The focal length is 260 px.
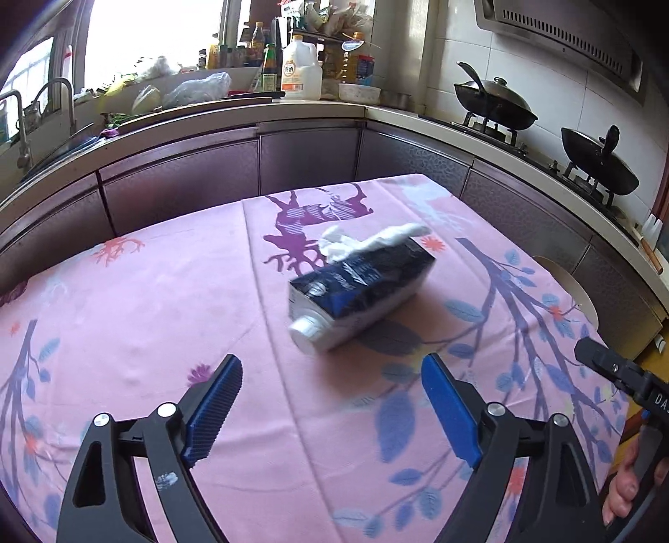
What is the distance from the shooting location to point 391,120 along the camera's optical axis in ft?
2.054

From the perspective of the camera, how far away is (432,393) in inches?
3.91

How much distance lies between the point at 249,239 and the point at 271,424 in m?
0.209

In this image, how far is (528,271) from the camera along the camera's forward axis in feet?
0.972

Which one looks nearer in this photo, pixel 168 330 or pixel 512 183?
pixel 168 330

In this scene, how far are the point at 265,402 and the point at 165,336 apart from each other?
0.107 meters

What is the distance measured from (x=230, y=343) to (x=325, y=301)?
8.8cm

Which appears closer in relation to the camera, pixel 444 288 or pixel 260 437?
pixel 260 437

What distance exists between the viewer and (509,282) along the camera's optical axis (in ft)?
0.908

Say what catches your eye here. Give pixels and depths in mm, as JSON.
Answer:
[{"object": "pink flowered tablecloth", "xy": [146, 300], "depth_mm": 208}, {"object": "white jug", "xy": [299, 71], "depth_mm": 617}, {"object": "crumpled white tissue", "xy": [391, 235], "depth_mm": 203}]

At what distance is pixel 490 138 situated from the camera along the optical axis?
56.6 centimetres

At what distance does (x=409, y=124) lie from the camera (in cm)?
59.3

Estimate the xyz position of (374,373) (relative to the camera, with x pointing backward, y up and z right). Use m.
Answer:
(-0.184, -0.064, 0.033)

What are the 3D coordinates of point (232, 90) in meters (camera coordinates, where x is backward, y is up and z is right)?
(-0.742, 0.790, -0.393)

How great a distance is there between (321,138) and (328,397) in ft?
2.314

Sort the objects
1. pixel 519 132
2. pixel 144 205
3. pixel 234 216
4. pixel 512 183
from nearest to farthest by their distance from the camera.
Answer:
pixel 234 216 → pixel 144 205 → pixel 512 183 → pixel 519 132

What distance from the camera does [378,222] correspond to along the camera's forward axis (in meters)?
0.338

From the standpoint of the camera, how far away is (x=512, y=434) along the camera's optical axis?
0.053 meters
